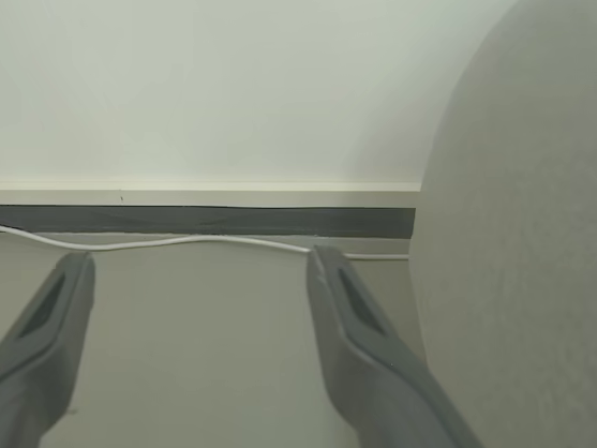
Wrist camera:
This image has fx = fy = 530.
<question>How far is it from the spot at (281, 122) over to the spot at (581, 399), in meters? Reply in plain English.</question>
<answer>Going straight from the spot at (281, 122) to the spot at (581, 399) covers 0.407 m.</answer>
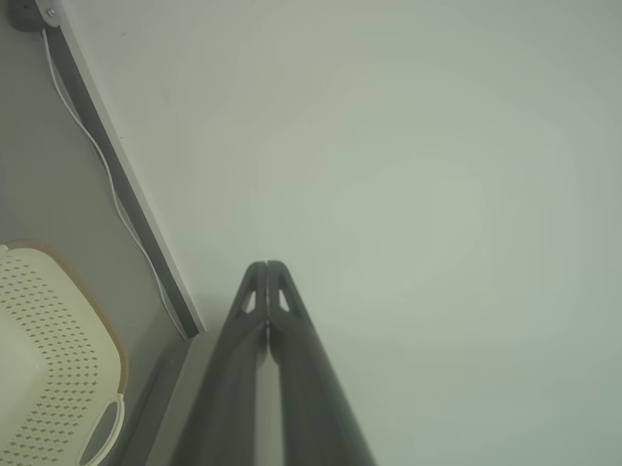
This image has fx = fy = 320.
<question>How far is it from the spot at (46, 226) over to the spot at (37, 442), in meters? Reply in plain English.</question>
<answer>Going straight from the spot at (46, 226) to the spot at (37, 442) covers 0.358 m.</answer>
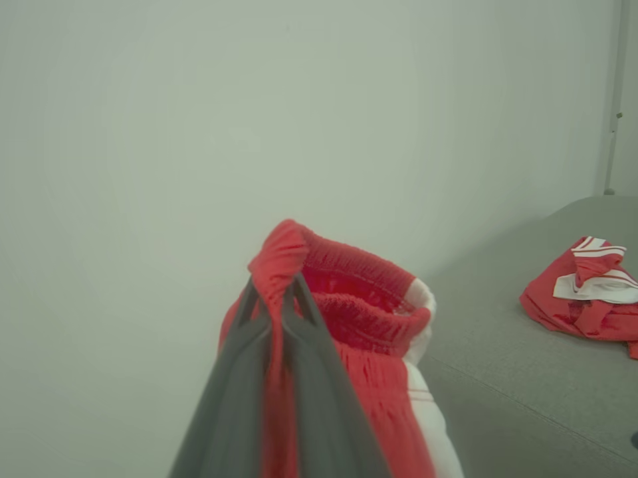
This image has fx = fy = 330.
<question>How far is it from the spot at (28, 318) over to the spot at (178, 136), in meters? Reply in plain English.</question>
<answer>Going straight from the spot at (28, 318) to the spot at (178, 136) covers 0.346 m.</answer>
